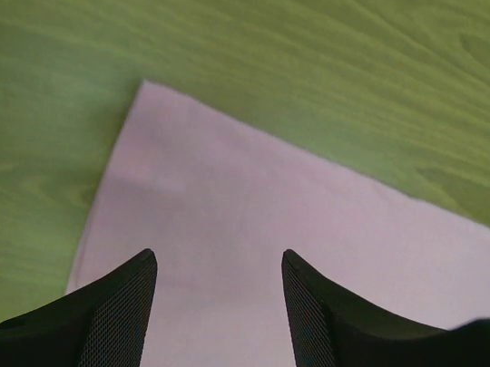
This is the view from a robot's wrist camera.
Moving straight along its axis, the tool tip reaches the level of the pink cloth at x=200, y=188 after 7.1 cm.
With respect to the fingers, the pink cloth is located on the left.
